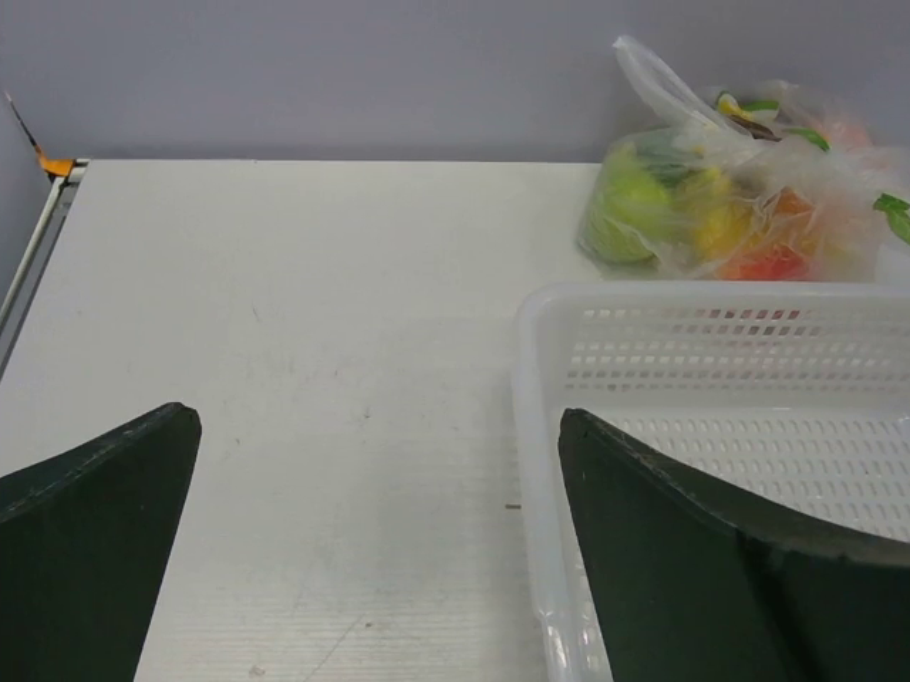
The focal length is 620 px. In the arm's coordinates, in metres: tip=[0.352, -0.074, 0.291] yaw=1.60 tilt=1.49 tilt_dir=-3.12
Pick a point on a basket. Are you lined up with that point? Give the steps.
Basket: pixel (815, 390)
Spot straight below the gripper: (379, 634)
Gap right in the picture ≈ 0.316 m
Gap up in the picture ≈ 0.161 m
Picture right, in the arm's axes = (cos(yaw), sin(yaw)) = (cos(1.60), sin(1.60)) = (-0.029, 1.000)
Picture up, in the arm's axes = (-sin(yaw), cos(yaw)) = (-1.000, -0.029)
Move = gap right · picture right + gap up · picture up = 0.316 · (-0.029, 1.000) + 0.161 · (-1.000, -0.029) = (-0.170, 0.311) m
New position = tip + move = (0.352, -0.074) + (-0.170, 0.311) = (0.182, 0.237) m
Distance to move = √((-0.170)² + 0.311²) = 0.354 m
Lined up (within 0.02 m)? 0.354 ≥ 0.02, so no
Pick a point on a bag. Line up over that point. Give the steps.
Bag: pixel (757, 192)
Spot straight below the gripper: (379, 634)
Gap right in the picture ≈ 0.275 m
Gap up in the picture ≈ 0.286 m
Picture right, in the arm's axes = (cos(yaw), sin(yaw)) = (cos(1.60), sin(1.60)) = (-0.029, 1.000)
Picture up, in the arm's axes = (-sin(yaw), cos(yaw)) = (-1.000, -0.029)
Move = gap right · picture right + gap up · picture up = 0.275 · (-0.029, 1.000) + 0.286 · (-1.000, -0.029) = (-0.294, 0.267) m
New position = tip + move = (0.352, -0.074) + (-0.294, 0.267) = (0.058, 0.193) m
Distance to move = √((-0.294)² + 0.267²) = 0.397 m
Lined up already (within 0.02 m)? 0.397 ≥ 0.02, so no
